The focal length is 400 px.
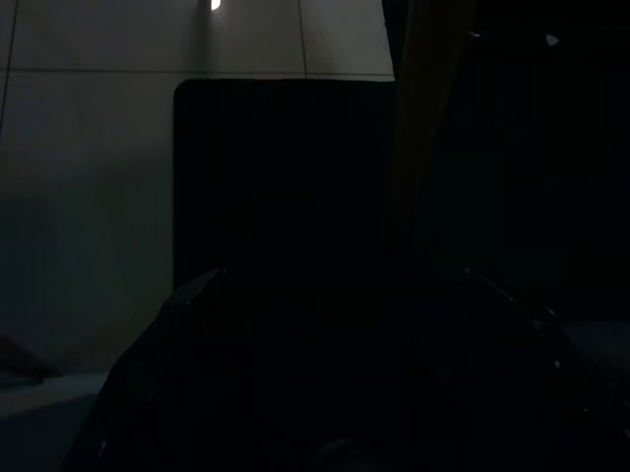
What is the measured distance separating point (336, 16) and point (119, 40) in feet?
1.550

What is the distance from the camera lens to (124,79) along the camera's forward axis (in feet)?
2.690

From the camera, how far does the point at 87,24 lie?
85.4 centimetres

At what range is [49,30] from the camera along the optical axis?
2.758ft

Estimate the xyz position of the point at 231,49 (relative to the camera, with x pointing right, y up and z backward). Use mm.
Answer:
(-188, 393, -861)

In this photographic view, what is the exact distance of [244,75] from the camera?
2.762ft

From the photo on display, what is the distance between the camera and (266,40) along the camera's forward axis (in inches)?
34.50

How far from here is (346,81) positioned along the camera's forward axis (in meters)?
0.850

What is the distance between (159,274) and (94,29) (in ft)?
1.873

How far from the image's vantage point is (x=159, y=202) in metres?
0.732

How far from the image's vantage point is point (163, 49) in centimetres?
84.9

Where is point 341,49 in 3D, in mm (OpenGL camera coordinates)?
(47, 403, -882)

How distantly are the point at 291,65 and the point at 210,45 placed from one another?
0.592ft

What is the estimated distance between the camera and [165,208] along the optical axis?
72.7 centimetres

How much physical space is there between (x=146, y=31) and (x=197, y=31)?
10.7 centimetres

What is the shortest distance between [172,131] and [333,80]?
34.4 centimetres

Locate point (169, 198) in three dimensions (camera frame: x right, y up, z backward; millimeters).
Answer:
(-273, 65, -735)

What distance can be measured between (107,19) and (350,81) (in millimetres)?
539
